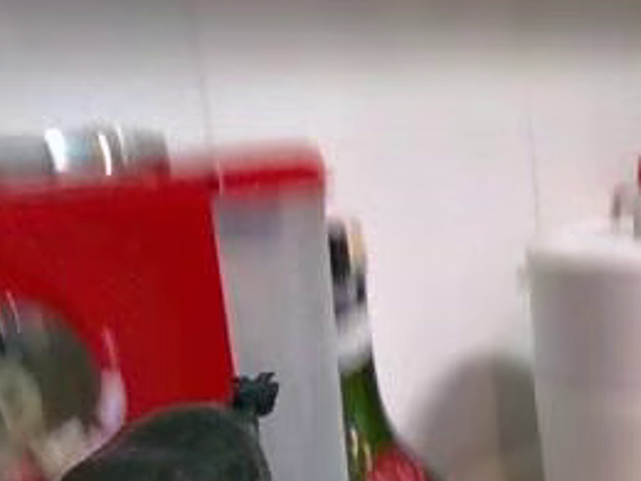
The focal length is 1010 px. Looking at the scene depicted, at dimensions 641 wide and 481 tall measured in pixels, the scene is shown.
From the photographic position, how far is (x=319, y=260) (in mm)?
323

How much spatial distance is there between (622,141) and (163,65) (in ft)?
1.397

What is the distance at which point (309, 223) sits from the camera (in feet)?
1.038

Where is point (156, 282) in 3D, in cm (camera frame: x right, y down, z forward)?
(-4.2, 1.2, 27.1)

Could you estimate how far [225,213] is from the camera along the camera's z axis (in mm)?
287

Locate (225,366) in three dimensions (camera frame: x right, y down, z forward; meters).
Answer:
(-0.026, 0.036, 0.285)

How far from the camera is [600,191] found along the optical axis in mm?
793

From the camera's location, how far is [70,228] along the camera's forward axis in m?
0.256

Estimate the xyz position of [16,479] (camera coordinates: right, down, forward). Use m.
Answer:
(-0.071, 0.057, 0.240)

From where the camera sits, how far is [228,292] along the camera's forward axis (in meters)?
0.286

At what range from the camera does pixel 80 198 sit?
0.259m

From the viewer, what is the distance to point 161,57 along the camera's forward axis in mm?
540

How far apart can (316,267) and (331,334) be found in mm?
24

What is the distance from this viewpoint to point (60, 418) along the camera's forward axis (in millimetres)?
247
